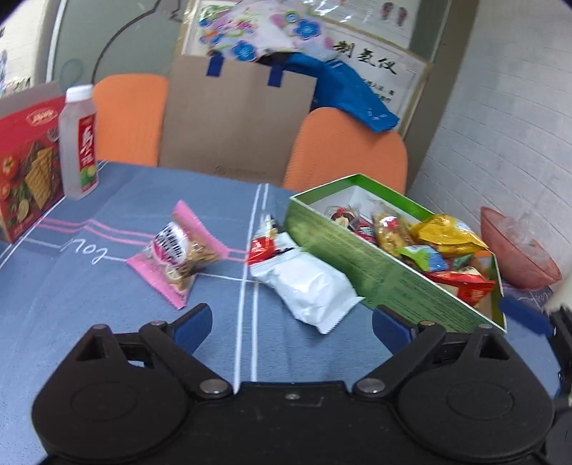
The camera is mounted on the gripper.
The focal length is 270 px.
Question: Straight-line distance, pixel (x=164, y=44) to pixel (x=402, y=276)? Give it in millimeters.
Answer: 1070 millimeters

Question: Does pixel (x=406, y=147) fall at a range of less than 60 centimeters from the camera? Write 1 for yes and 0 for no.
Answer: 0

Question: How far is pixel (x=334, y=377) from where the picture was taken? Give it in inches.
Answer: 7.8 inches

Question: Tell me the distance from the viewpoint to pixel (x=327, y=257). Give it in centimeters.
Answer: 28.2 centimeters

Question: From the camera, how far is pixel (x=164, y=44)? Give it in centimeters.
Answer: 68.6 centimeters

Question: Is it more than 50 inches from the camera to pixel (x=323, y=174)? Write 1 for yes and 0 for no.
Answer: 0

